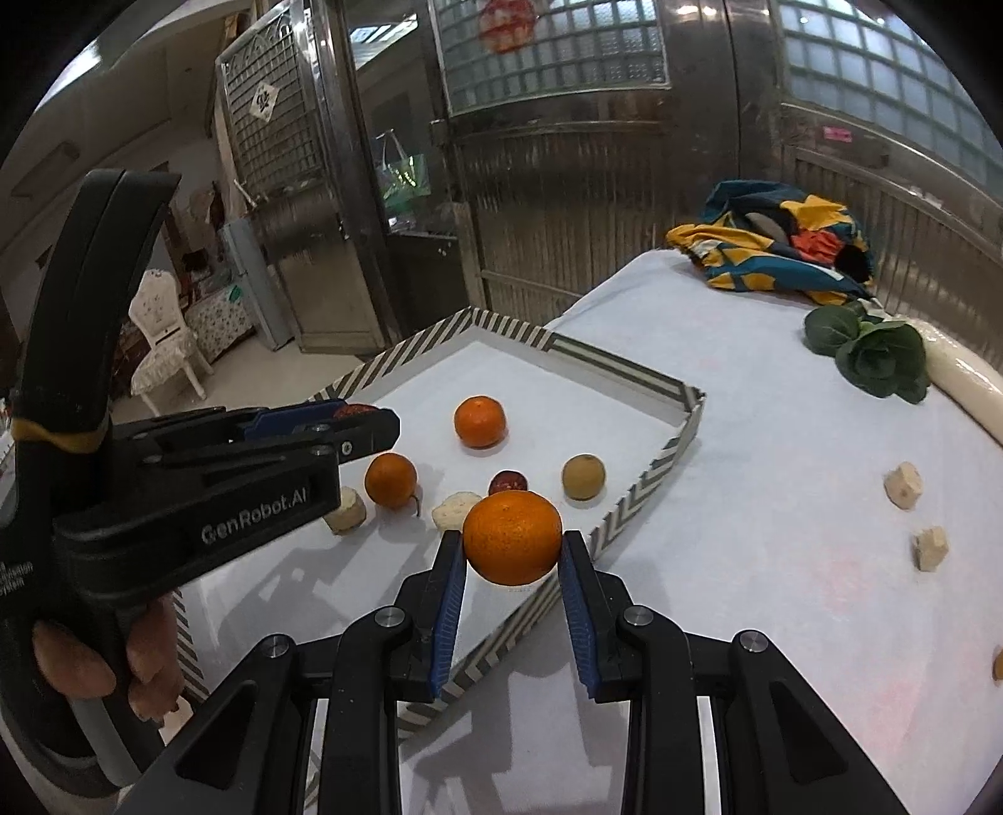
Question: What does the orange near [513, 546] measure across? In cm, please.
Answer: around 3 cm

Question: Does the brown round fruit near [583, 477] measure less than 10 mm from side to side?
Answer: no

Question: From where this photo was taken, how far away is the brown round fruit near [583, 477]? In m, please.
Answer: around 0.21 m

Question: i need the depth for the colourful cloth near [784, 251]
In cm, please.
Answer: around 35 cm

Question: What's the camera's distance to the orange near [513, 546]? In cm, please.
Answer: around 11 cm

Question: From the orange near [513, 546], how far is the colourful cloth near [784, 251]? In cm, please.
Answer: around 51 cm

